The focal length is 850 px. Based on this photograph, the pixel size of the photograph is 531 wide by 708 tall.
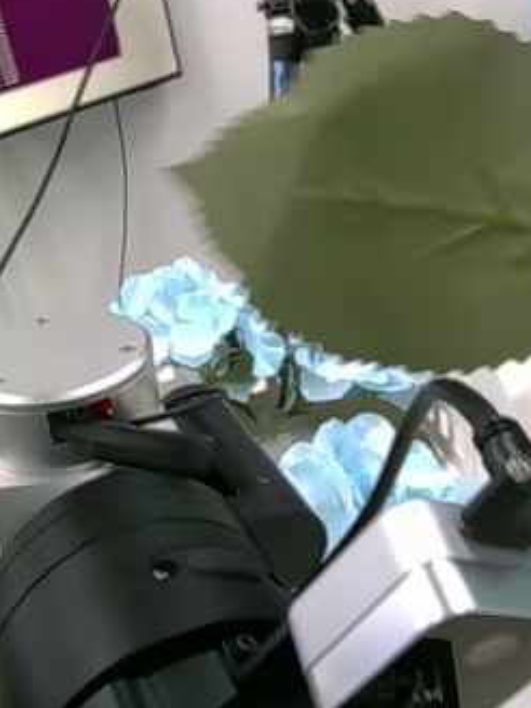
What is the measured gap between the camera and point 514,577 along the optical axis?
0.15 meters

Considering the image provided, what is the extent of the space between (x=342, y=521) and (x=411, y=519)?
32.8cm

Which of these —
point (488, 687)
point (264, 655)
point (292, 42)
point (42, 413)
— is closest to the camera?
point (488, 687)

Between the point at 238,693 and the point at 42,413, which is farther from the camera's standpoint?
the point at 42,413

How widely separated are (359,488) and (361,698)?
0.33m

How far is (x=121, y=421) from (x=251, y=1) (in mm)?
1881

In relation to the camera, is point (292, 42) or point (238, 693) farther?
point (292, 42)

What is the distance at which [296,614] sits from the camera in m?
0.16

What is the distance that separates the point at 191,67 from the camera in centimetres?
197.9

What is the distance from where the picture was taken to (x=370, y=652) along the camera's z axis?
0.14 meters

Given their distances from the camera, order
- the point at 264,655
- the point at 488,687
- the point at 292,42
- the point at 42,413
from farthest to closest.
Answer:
the point at 292,42
the point at 42,413
the point at 264,655
the point at 488,687

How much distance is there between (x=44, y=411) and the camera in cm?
25.5

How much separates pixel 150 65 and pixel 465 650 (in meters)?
1.86

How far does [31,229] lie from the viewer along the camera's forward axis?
2050 mm

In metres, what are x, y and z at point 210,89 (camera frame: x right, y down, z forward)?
(-0.133, -0.641, 2.015)

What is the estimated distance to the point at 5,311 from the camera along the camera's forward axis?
213.6 centimetres

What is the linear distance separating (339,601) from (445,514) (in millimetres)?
24

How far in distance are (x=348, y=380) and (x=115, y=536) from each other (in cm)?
38.5

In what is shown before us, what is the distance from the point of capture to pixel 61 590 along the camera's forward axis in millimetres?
217

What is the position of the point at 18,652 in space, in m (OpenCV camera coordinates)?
(-0.061, 0.074, 0.214)

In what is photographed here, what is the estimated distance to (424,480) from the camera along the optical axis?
1.617ft

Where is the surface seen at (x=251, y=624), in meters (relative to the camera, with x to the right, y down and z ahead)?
(-0.003, 0.063, 0.204)

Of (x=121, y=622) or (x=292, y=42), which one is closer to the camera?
(x=121, y=622)
